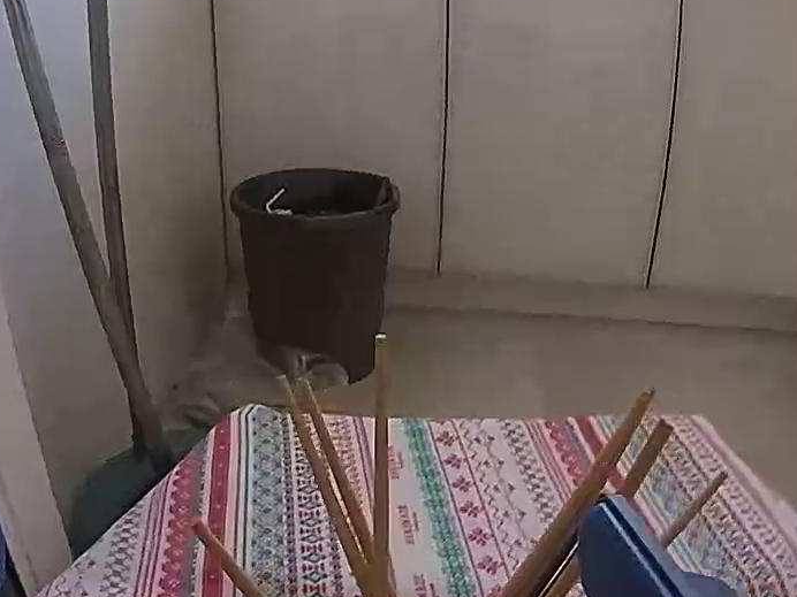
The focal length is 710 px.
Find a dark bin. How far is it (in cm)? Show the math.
Position in the image: (317, 227)
Endpoints: (243, 259), (385, 280)
Size in pixels = √((385 - 243)² + (280 - 259)²) = 144 px
Real size ≈ 21.9 cm
Distance from the camera = focal length · real size / size in pixels = 710 · 21.9 / 144 = 108.0 cm
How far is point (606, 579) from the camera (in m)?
0.097
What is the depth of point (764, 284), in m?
1.167
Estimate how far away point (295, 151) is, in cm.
124.3
